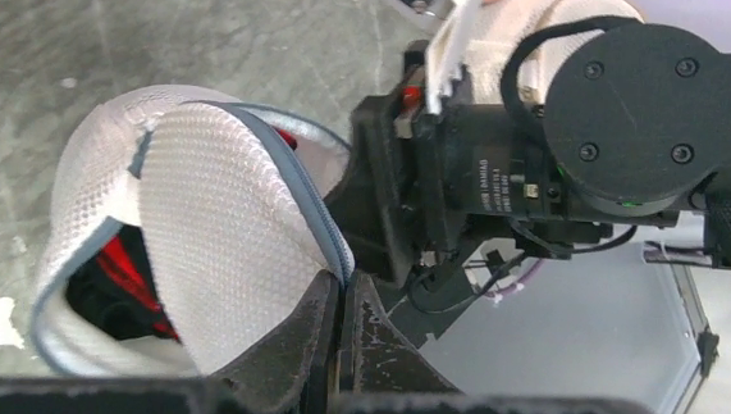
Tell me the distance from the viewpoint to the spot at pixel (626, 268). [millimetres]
About 733 millimetres.
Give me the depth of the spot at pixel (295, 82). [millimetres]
The spot at pixel (295, 82) sits about 449 millimetres away.
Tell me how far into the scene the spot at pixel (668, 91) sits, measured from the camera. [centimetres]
Somewhere near 16.9 centimetres.
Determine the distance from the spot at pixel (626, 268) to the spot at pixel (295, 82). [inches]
The distance is about 20.8 inches.
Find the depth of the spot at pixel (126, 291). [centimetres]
About 33.7 centimetres.
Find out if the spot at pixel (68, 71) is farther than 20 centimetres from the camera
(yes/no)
yes
